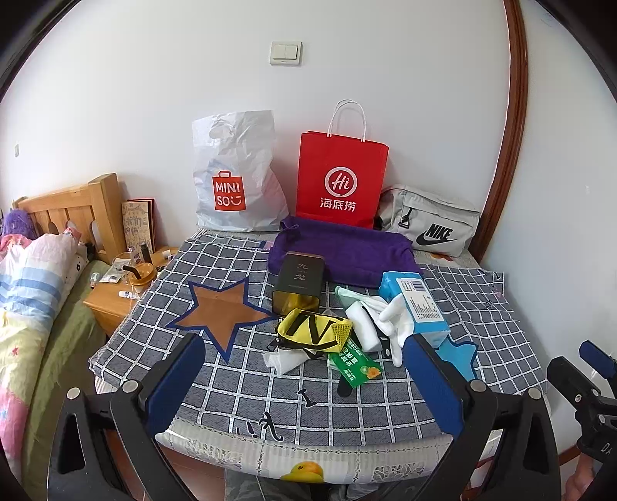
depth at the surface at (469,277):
58 centimetres
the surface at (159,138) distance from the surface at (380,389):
94 centimetres
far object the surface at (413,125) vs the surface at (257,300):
The surface at (413,125)
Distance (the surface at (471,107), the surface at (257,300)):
89 centimetres
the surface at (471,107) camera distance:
51 centimetres
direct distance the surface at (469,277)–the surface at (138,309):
83 centimetres
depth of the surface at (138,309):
36 centimetres
